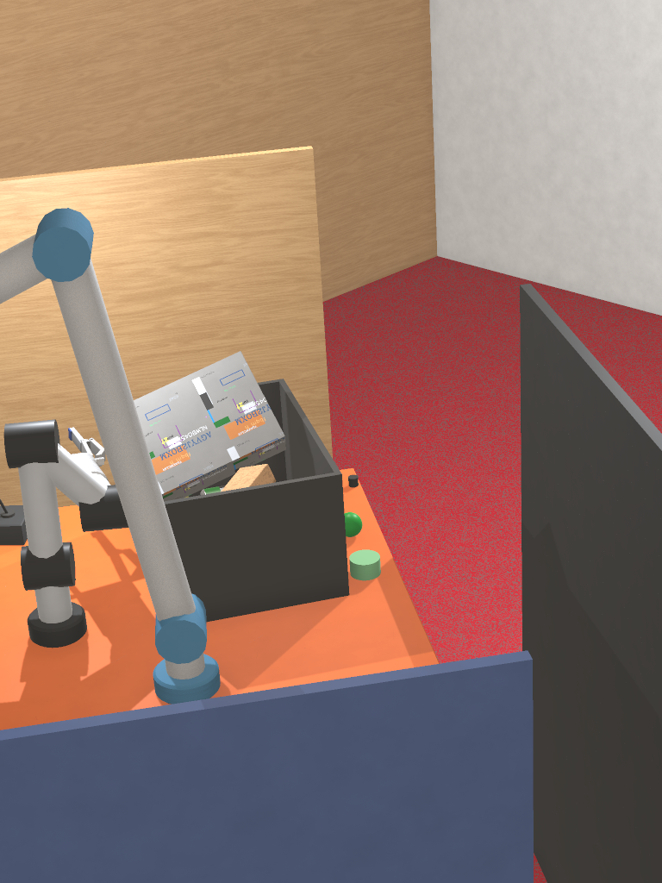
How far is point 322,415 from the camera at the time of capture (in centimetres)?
331.1

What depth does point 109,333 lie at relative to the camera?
213.0cm

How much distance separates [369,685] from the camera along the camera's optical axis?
1864mm

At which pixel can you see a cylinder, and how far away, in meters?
(365, 565), 2.632 meters

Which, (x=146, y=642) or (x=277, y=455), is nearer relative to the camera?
(x=146, y=642)

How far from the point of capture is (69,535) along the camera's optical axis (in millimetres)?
2845

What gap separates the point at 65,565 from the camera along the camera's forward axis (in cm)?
246.7

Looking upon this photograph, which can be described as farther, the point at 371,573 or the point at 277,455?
the point at 277,455

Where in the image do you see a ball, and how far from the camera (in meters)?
(352, 524), 2.754 meters

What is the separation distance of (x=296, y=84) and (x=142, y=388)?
3065 millimetres

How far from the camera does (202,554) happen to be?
8.220 ft

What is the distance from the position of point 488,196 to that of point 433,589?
2.57m

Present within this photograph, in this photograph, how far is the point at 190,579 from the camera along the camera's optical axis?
2.52 m

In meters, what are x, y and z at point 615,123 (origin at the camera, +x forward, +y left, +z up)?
(5.944, -1.051, 1.171)

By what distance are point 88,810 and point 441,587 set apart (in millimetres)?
2602

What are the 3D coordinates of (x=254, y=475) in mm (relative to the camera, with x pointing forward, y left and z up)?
(2575, 122, -54)

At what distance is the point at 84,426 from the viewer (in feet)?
10.59

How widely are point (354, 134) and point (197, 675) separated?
424.5 centimetres

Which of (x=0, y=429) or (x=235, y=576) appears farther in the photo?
(x=0, y=429)
